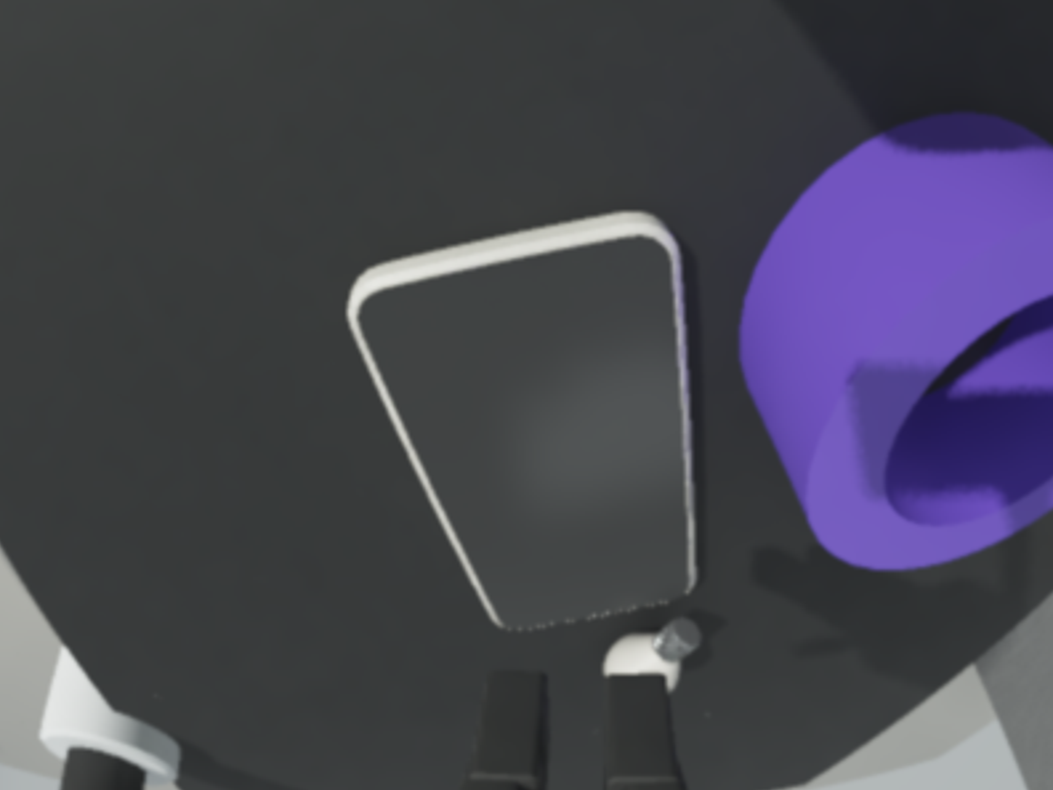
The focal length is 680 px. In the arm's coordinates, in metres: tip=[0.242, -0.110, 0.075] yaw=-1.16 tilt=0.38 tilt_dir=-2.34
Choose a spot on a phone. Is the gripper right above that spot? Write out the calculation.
Phone: at (546, 410)
Where the gripper would land: (533, 396)
Error right in the image ≈ 0.002 m
Error up in the image ≈ -0.005 m
Image right, in the arm's axes = (cos(yaw), sin(yaw)) = (cos(-1.16), sin(-1.16)) = (0.399, -0.917)
Image up, in the arm's axes = (-sin(yaw), cos(yaw)) = (0.917, 0.399)
Move = error right × image right + error up × image up = 0.002 × (0.399, -0.917) + (-0.005) × (0.917, 0.399) = (-0.004, -0.004) m
Target = tip + move = (0.242, -0.110) + (-0.004, -0.004) = (0.238, -0.114) m
Distance to move = √((-0.004)² + (-0.004)²) = 0.006 m
Lined up (within 0.02 m)? 0.006 < 0.02, so yes
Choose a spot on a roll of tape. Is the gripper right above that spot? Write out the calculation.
Roll of tape: at (924, 291)
Where the gripper would land: (533, 396)
Error right in the image ≈ 0.067 m
Error up in the image ≈ 0.051 m
Image right, in the arm's axes = (cos(yaw), sin(yaw)) = (cos(-1.16), sin(-1.16)) = (0.399, -0.917)
Image up, in the arm's axes = (-sin(yaw), cos(yaw)) = (0.917, 0.399)
Move = error right × image right + error up × image up = 0.067 × (0.399, -0.917) + 0.051 × (0.917, 0.399) = (0.073, -0.041) m
Target = tip + move = (0.242, -0.110) + (0.073, -0.041) = (0.315, -0.151) m
Distance to move = √(0.073² + (-0.041)²) = 0.084 m
Lined up (within 0.02 m)? 0.084 ≥ 0.02, so no
